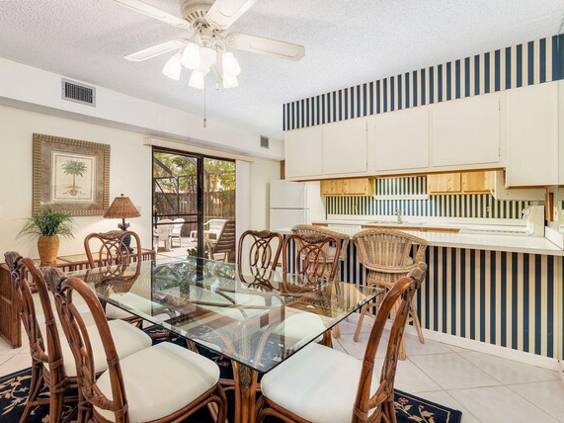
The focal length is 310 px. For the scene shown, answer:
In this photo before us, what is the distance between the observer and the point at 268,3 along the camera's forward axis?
1.97m

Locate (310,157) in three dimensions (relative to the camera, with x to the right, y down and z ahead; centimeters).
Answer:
(35, -67, 385)

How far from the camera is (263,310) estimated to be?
1671 mm

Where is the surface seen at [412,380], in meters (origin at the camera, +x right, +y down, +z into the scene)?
(0.90, 1.17, 2.18)

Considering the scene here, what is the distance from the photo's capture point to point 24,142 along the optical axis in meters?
2.97

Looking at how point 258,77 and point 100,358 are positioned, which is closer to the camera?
point 100,358

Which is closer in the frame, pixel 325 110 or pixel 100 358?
pixel 100 358

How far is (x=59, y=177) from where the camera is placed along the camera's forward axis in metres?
3.21

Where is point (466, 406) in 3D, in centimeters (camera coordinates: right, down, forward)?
(111, 118, 189)

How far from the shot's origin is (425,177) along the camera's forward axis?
4.99 m

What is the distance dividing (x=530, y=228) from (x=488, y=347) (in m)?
1.96

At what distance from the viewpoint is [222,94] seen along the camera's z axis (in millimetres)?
3573

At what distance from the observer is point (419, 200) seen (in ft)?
16.8

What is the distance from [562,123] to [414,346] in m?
2.07

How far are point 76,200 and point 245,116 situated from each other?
2400mm

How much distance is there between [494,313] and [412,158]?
5.04ft

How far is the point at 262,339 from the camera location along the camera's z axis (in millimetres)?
1309

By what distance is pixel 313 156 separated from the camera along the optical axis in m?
3.82

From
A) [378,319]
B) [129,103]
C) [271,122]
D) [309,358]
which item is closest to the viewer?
[378,319]

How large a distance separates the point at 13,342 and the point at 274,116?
12.5 feet

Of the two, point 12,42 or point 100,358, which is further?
point 12,42

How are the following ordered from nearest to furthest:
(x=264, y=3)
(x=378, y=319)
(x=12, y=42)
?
(x=378, y=319) → (x=264, y=3) → (x=12, y=42)

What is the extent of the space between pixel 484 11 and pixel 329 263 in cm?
225
